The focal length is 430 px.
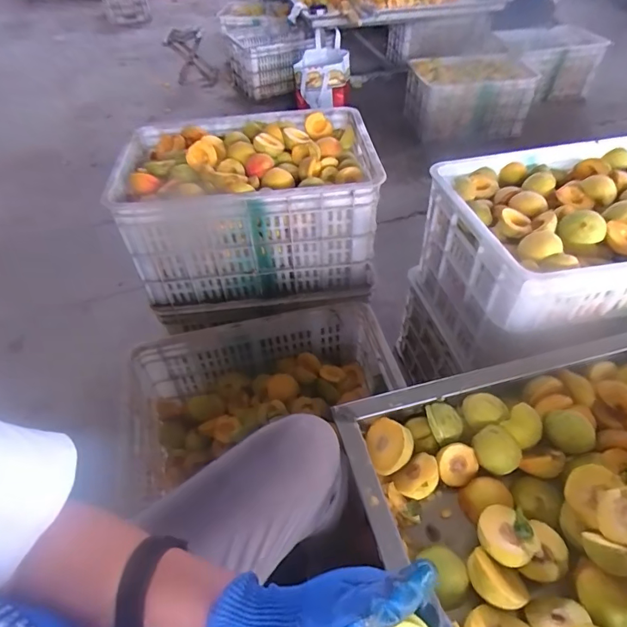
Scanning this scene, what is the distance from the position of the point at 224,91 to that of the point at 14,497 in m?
2.558

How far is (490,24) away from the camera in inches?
83.67

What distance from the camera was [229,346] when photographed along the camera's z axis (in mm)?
942

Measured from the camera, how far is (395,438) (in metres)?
0.564

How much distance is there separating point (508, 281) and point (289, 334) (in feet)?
1.597

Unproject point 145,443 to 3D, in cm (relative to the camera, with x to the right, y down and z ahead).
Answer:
(-33.1, 25.6, 85.6)

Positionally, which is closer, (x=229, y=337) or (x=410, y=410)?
(x=410, y=410)

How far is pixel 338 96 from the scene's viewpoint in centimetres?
195.5

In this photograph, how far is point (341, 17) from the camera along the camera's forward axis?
1891 mm

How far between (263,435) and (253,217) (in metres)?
0.443

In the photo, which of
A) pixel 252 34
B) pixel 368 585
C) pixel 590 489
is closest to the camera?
pixel 368 585

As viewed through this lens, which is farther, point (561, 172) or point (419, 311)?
point (419, 311)

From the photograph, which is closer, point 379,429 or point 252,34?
point 379,429

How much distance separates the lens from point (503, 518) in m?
0.498

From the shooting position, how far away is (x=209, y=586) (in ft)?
1.021

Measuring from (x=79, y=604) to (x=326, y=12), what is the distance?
7.338ft

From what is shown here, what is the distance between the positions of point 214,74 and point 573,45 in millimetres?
1804

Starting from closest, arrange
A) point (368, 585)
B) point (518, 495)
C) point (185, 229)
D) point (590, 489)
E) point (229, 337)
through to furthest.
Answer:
point (368, 585), point (590, 489), point (518, 495), point (185, 229), point (229, 337)

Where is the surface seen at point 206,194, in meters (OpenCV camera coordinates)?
(-0.194, -0.215, 0.786)

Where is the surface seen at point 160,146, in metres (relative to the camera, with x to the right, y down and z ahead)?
(-0.339, -0.370, 0.964)

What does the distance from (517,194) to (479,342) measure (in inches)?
10.64

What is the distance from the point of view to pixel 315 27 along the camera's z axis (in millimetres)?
1995

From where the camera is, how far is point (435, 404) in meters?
0.592
